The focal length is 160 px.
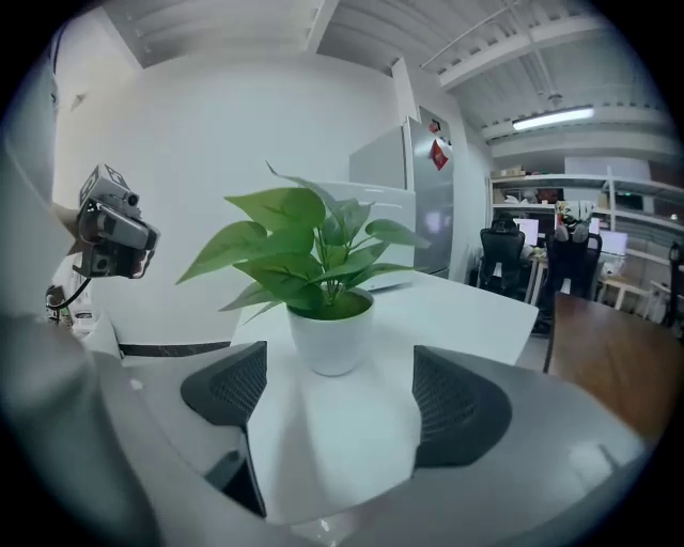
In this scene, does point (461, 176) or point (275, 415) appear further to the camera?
point (461, 176)

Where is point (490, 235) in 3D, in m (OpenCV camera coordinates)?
(1.592, -0.358, 1.344)

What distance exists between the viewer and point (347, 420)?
0.109m

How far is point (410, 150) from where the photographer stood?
644 millimetres

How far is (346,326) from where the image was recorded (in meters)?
0.137

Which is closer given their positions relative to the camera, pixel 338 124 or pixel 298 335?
pixel 298 335

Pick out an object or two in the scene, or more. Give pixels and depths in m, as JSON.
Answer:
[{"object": "small white pot", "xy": [330, 338], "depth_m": 0.138}]

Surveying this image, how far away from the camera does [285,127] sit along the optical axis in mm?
908

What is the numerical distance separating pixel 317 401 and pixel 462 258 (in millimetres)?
2200

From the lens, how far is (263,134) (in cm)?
86.5

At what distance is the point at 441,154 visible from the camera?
0.740m

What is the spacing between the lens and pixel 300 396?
0.430ft

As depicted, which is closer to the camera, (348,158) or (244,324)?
(244,324)

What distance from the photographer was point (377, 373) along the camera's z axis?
0.525ft

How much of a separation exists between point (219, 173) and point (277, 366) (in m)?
1.216

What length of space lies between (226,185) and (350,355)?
3.953 feet

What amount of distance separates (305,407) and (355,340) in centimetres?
8.0

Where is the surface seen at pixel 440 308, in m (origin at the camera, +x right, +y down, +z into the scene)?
(0.205, 0.080, 0.295)
